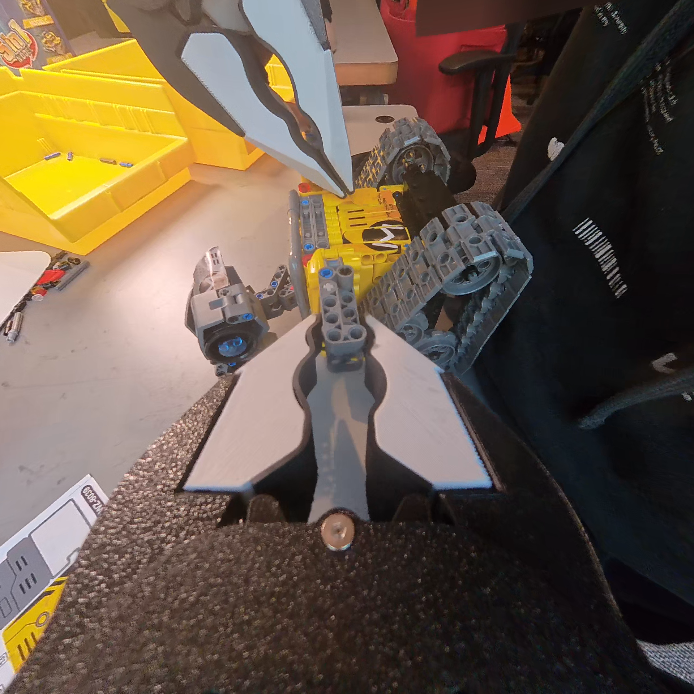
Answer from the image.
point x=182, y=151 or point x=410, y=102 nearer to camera Point x=182, y=151.
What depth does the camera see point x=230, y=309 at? Approx. 16.4 centimeters.
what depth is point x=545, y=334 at Approx. 18.2 centimeters.
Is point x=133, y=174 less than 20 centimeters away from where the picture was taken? No.
